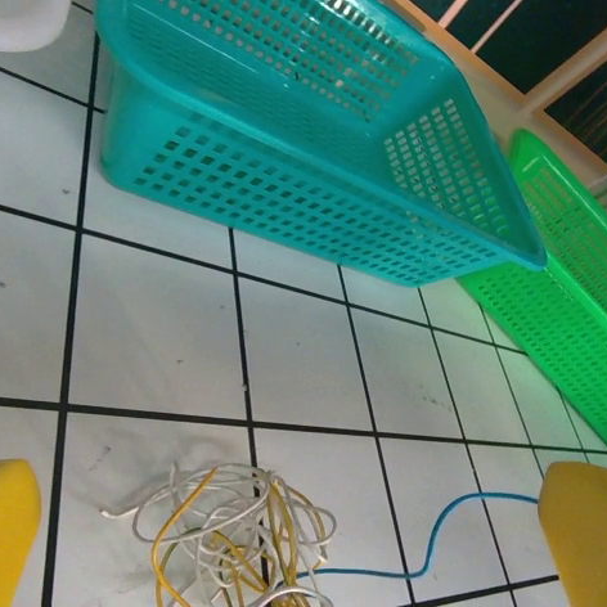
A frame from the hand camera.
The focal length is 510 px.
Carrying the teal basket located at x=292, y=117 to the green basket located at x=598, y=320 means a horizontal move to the right in the frame.
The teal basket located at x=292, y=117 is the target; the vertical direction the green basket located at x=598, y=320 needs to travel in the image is up.
